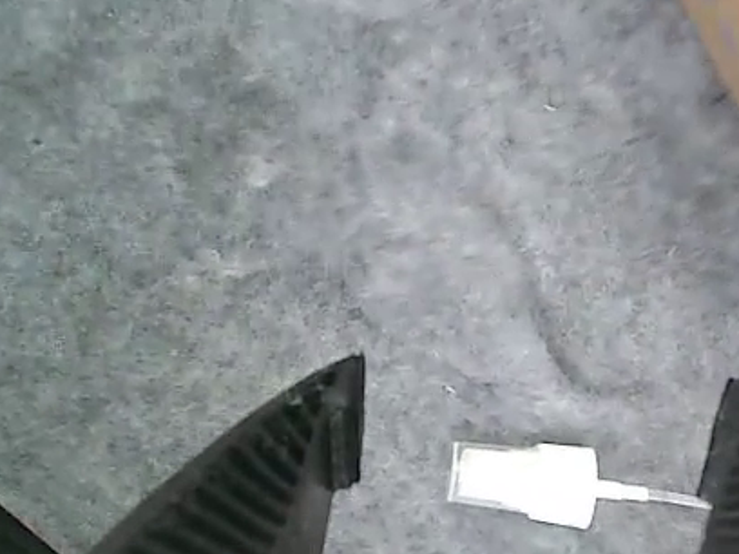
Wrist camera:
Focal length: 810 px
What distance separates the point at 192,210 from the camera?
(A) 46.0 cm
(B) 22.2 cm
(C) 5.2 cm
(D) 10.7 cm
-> B
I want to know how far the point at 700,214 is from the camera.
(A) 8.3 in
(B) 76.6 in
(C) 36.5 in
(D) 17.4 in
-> A
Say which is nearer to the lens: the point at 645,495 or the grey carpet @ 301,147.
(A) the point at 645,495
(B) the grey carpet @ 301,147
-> B
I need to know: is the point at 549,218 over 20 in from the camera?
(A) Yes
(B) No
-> B
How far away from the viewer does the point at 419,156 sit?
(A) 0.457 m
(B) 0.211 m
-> B
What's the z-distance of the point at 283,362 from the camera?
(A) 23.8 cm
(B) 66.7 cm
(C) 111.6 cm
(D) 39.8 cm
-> A
